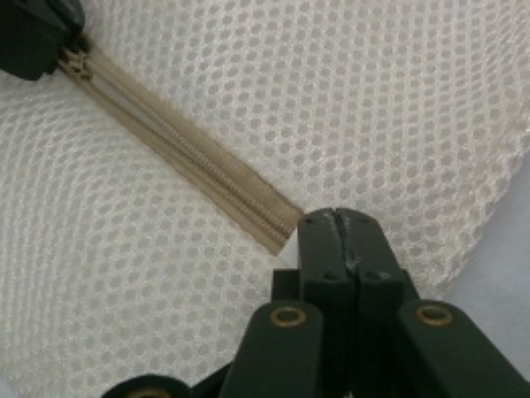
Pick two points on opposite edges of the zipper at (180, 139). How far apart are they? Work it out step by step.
Real span ≈ 1.2 cm
Endpoints: (164, 159), (193, 125)
Apparent span = √((193 − 164)² + (159 − 125)²) = 45 px
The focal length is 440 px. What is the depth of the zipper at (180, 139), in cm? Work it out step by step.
Distance from the camera = focal length × real span ÷ apparent span = 440 × 1.2 ÷ 45 = 11.7 cm
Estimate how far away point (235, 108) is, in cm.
11.3
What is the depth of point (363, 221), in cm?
9.3
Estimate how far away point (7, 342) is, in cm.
10.3
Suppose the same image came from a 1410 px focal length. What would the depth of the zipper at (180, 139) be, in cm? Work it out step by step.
Distance from the camera = focal length × real span ÷ apparent span = 1410 × 1.2 ÷ 45 = 37.6 cm
